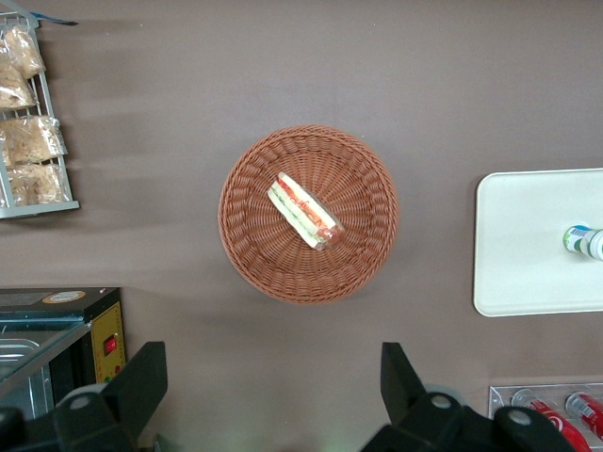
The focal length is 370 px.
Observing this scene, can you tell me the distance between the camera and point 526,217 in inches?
24.73

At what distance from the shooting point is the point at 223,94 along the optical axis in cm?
59.0

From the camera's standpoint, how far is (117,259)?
62.8 centimetres

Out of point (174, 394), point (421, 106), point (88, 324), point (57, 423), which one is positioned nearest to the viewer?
point (57, 423)

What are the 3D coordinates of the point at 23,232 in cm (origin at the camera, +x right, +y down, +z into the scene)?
(-47.7, 0.2, 61.7)

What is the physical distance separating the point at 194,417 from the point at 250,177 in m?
0.459

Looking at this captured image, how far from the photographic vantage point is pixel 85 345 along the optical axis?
0.535 m

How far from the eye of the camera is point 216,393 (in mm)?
670

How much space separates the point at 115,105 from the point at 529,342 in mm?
831

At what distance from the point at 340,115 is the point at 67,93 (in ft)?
1.444

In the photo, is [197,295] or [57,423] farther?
[197,295]

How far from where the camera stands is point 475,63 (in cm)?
58.9

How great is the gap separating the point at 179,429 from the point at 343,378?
0.322 metres

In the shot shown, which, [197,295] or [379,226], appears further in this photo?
[197,295]

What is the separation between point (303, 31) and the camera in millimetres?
578

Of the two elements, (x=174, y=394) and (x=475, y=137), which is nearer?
(x=475, y=137)

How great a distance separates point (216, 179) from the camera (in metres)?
0.613

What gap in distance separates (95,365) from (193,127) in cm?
40.5

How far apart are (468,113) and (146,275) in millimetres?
612

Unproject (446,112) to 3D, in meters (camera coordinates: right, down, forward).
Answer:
(0.234, -0.196, 0.600)

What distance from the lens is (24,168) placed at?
0.548m

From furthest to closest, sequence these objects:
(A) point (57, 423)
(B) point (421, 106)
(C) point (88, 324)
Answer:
(B) point (421, 106) > (C) point (88, 324) > (A) point (57, 423)

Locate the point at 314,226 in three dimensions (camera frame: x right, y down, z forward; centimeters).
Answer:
(1.5, -0.7, 54.1)
